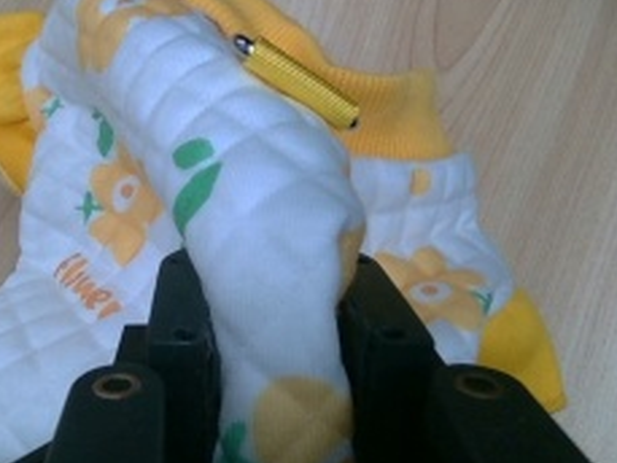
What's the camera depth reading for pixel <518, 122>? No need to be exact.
Approximately 0.23 m.
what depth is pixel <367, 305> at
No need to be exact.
Approximately 0.09 m.
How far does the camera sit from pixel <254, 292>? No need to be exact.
Approximately 0.08 m.
